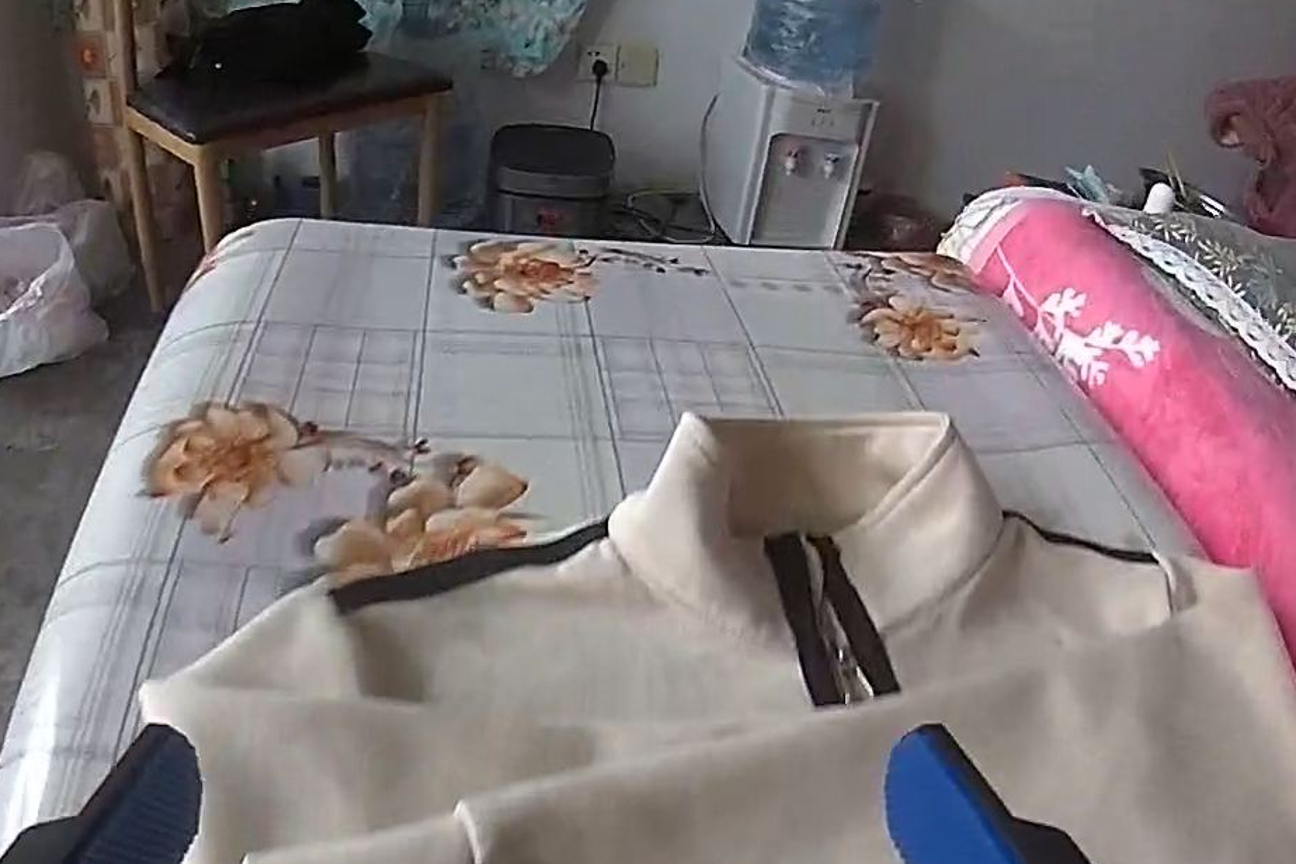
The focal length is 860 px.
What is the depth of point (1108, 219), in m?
0.63
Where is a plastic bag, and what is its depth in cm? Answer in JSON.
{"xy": [13, 308], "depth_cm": 112.4}
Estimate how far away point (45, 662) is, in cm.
30.8
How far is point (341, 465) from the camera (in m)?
0.40
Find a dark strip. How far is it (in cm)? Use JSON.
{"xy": [473, 568], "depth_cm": 34.4}
